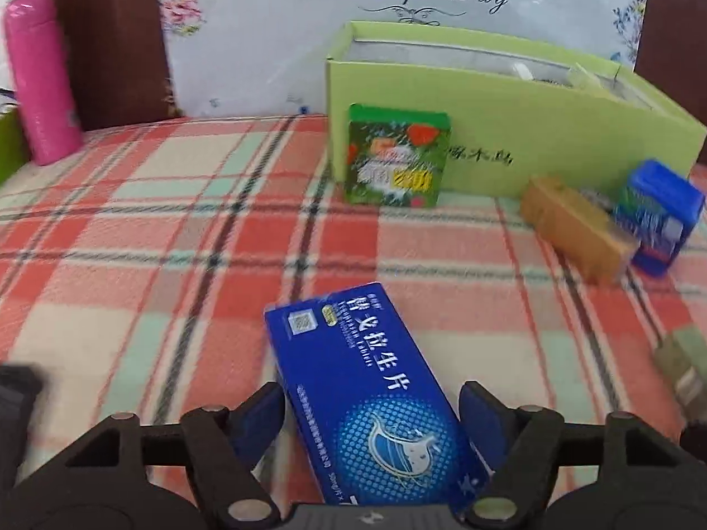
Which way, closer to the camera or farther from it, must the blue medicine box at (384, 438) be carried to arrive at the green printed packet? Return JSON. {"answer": "farther"}
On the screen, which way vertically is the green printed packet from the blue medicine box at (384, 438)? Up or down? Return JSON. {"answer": "up"}
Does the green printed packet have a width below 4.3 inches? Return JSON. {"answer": true}
